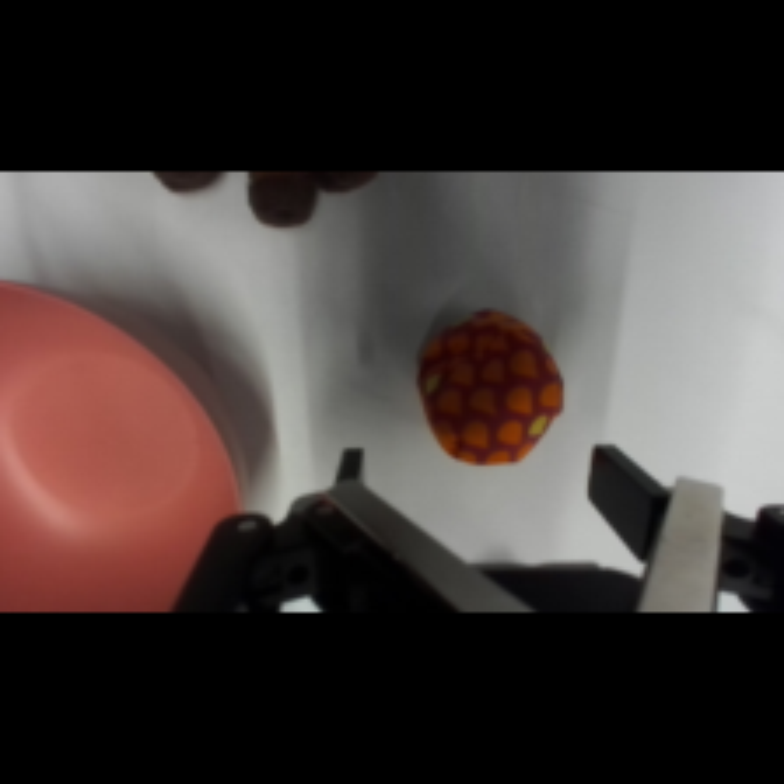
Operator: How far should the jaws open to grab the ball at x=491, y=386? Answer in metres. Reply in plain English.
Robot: In reality, the ball at x=491, y=386 is 0.052 metres wide.
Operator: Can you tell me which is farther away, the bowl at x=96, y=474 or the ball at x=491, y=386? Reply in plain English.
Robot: Between the bowl at x=96, y=474 and the ball at x=491, y=386, the object deeper in the scene is the bowl.
